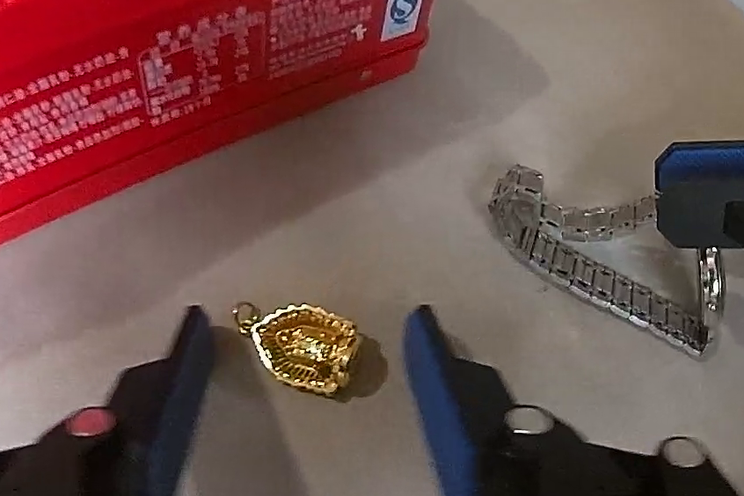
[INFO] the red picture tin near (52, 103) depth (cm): 11.1
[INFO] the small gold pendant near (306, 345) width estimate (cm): 1.8
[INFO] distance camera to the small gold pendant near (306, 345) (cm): 11.8
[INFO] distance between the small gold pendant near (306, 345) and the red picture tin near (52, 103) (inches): 3.1
